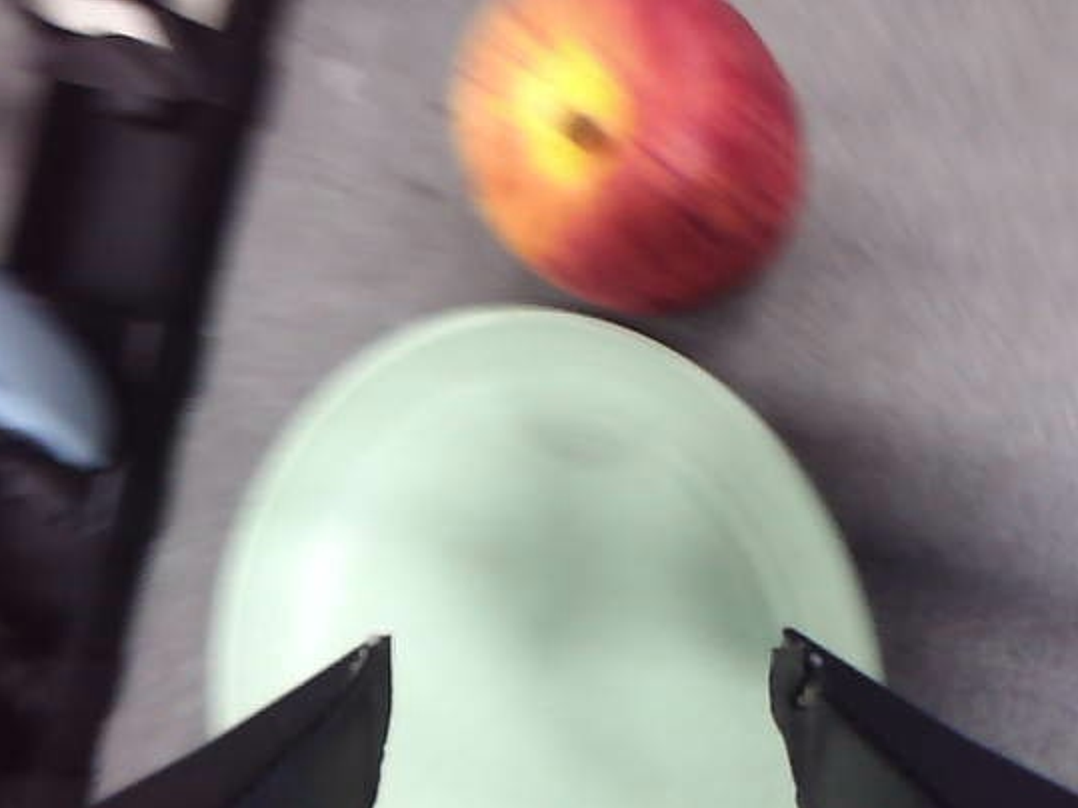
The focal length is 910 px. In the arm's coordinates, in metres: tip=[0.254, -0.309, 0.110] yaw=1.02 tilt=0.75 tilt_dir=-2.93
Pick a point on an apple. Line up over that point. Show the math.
Apple: at (631, 127)
Spot straight below the gripper: (811, 646)
Offset right in the picture ≈ -0.008 m
Offset up in the picture ≈ 0.102 m
Picture right, in the arm's axes = (cos(yaw), sin(yaw)) = (cos(1.02), sin(1.02)) = (0.523, 0.852)
Picture up, in the arm's axes = (-sin(yaw), cos(yaw)) = (-0.852, 0.523)
Move = offset right * picture right + offset up * picture up = -0.008 * (0.523, 0.852) + 0.102 * (-0.852, 0.523) = (-0.091, 0.047) m
Target = tip + move = (0.254, -0.309) + (-0.091, 0.047) = (0.163, -0.262) m
Length of the move = sqrt((-0.091)^2 + 0.047^2) = 0.102 m
Lined up to begin with (within 0.02 m)? 0.102 >= 0.02, so no
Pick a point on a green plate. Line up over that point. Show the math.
Green plate: at (581, 539)
Spot straight below the gripper: (811, 646)
Offset right in the picture ≈ -0.063 m
Offset up in the picture ≈ 0.028 m
Picture right, in the arm's axes = (cos(yaw), sin(yaw)) = (cos(1.02), sin(1.02)) = (0.523, 0.852)
Picture up, in the arm's axes = (-sin(yaw), cos(yaw)) = (-0.852, 0.523)
Move = offset right * picture right + offset up * picture up = -0.063 * (0.523, 0.852) + 0.028 * (-0.852, 0.523) = (-0.057, -0.039) m
Target = tip + move = (0.254, -0.309) + (-0.057, -0.039) = (0.197, -0.348) m
Length of the move = sqrt((-0.057)^2 + (-0.039)^2) = 0.069 m
Lined up to begin with (within 0.02 m)? 0.069 >= 0.02, so no
